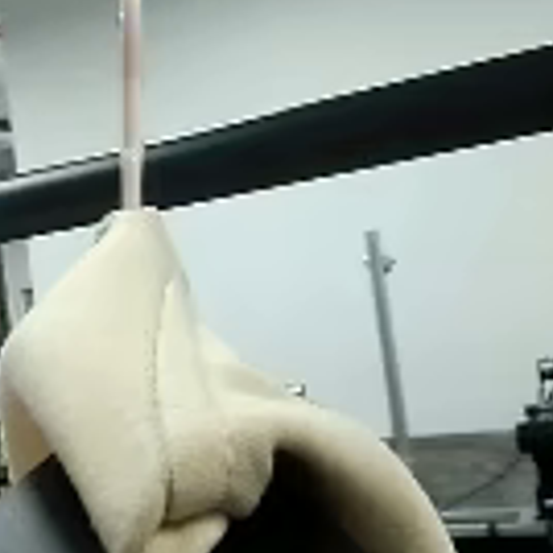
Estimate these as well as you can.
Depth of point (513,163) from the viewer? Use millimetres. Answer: around 2441 millimetres
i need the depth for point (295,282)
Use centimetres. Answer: around 256.2 centimetres
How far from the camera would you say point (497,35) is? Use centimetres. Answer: around 257.8 centimetres
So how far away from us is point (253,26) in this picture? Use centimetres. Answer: around 279.6 centimetres
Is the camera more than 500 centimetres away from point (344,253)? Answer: no
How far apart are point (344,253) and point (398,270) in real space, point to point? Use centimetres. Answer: around 14.5 centimetres
